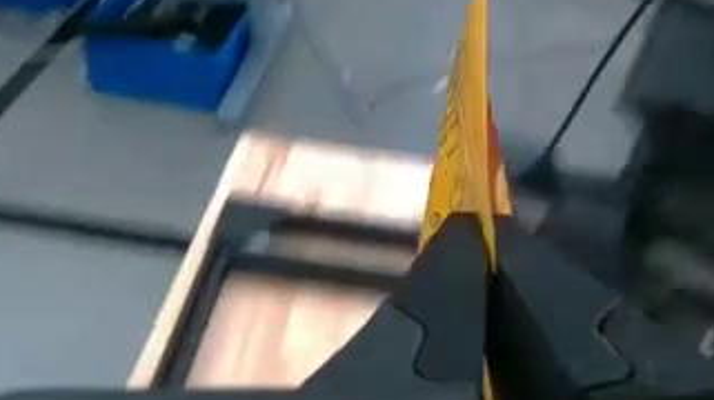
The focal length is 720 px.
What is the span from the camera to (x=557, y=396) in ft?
0.213

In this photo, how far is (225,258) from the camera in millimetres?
638

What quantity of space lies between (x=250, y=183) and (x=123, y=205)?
1.237 m

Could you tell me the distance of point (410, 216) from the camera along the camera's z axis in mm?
706

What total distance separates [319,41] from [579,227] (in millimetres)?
2410

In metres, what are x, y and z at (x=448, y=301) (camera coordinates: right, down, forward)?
(0.010, 0.010, 0.076)

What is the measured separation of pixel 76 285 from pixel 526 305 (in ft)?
5.684

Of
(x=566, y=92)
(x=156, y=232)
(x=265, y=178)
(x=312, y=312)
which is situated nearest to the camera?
(x=312, y=312)

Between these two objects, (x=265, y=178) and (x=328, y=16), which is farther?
(x=328, y=16)

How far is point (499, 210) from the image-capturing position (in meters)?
0.104

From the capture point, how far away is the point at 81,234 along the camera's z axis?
179.4 cm

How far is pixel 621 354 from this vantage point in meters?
0.064

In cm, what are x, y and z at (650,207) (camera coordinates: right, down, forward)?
(9.3, 0.3, 22.3)

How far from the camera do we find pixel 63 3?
247.5 centimetres

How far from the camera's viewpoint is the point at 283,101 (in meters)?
2.263

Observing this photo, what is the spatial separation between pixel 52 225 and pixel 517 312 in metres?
1.881

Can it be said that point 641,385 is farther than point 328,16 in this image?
No

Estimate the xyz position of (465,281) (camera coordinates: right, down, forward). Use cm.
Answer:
(1.2, 0.9, 8.1)

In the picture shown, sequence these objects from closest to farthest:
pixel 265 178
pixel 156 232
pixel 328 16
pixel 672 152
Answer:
pixel 672 152 < pixel 265 178 < pixel 156 232 < pixel 328 16

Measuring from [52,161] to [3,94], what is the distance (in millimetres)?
361

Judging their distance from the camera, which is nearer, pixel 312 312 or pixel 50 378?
pixel 312 312

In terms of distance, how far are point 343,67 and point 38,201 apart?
104.3 centimetres

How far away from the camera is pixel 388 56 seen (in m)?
2.524
